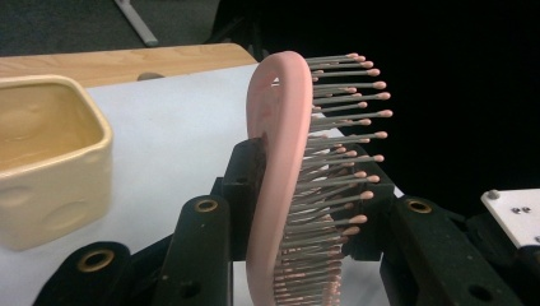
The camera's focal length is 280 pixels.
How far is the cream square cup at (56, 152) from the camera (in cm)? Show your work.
Physical size ≈ 13.2 cm
Opposite edges: (56, 75), (56, 239)
Size in the image = 239 − 75 = 164 px
Depth = focal length × physical size ÷ size in the image = 280 × 13.2 ÷ 164 = 22.5 cm
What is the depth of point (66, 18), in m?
1.314
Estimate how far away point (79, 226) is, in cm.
24.1
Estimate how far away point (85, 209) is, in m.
0.227
